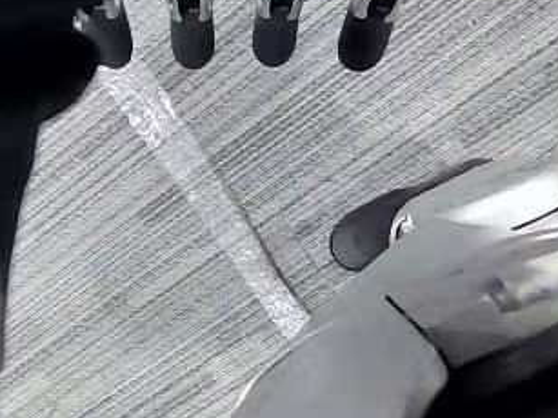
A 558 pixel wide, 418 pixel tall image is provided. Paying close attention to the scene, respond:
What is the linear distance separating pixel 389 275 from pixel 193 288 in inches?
17.28

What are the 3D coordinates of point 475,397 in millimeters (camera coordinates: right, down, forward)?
(37, 36, 117)

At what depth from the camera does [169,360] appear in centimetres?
64.4

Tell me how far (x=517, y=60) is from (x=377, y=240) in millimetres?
225

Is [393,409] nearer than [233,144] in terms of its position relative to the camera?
Yes

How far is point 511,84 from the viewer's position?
58.6 centimetres

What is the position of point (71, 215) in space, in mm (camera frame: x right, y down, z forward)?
(-250, 8, 639)

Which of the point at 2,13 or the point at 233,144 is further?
the point at 233,144

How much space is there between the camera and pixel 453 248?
0.245m

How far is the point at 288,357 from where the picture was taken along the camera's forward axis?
154 millimetres

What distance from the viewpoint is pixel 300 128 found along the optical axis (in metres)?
0.608

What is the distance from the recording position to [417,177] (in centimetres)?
60.3

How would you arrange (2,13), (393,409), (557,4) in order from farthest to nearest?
(557,4) > (393,409) > (2,13)

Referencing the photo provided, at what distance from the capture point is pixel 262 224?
62.1cm

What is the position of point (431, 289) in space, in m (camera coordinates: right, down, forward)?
(0.044, 0.023, 0.174)

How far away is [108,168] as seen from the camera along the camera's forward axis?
630 mm

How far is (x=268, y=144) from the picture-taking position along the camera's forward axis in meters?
0.613

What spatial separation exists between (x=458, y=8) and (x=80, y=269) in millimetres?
507

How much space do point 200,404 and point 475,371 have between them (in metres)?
0.569

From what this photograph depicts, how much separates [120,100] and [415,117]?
326 millimetres

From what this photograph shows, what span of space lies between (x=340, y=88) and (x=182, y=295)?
292 millimetres

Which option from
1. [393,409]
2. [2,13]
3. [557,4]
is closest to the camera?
[2,13]
